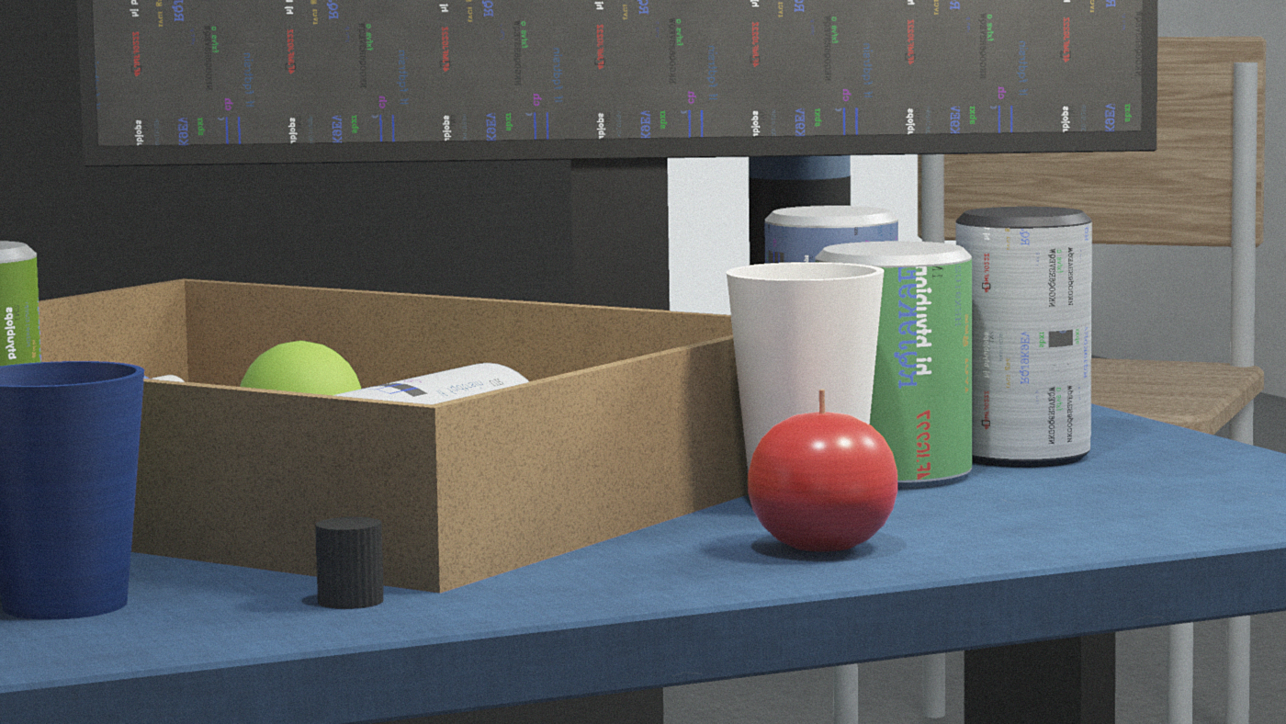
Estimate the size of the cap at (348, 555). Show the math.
Real size ≈ 3.5 cm
Edges: (348, 517), (350, 608)
Size in the image = √((350 - 348)² + (608 - 517)²) = 91 px
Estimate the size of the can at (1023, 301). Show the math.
Real size ≈ 12.6 cm
Edges: (1023, 207), (1023, 467)
Size in the image = 467 - 207 = 260 px
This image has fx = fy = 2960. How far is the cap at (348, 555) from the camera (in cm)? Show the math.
Distance from the camera = focal length × real size / size in the image = 2960 × 3.5 / 91 = 113.8 cm
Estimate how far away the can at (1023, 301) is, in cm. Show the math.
Distance from the camera = focal length × real size / size in the image = 2960 × 12.6 / 260 = 143.4 cm
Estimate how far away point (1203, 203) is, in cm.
352.5
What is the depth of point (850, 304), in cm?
130.4
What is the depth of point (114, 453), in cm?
114.3
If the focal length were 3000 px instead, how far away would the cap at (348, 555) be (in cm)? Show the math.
Distance from the camera = focal length × real size / size in the image = 3000 × 3.5 / 91 = 115.4 cm
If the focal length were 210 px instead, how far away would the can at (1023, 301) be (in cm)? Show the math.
Distance from the camera = focal length × real size / size in the image = 210 × 12.6 / 260 = 10.2 cm
